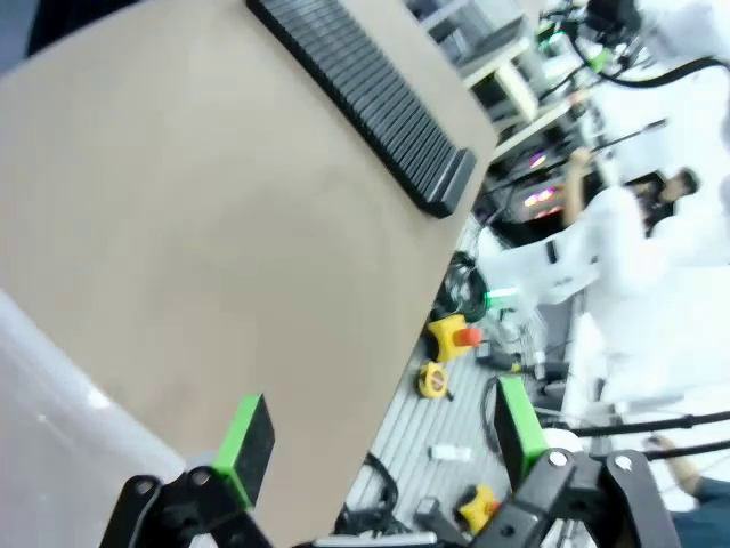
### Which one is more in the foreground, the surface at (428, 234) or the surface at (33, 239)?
the surface at (33, 239)

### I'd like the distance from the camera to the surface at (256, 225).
about 44.3 centimetres

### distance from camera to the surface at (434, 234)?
about 66.3 centimetres

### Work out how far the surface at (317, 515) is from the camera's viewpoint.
about 40.4 centimetres

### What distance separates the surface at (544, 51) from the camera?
about 215.7 centimetres

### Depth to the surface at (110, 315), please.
about 31.5 centimetres

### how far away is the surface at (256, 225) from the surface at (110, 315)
about 18.8 centimetres

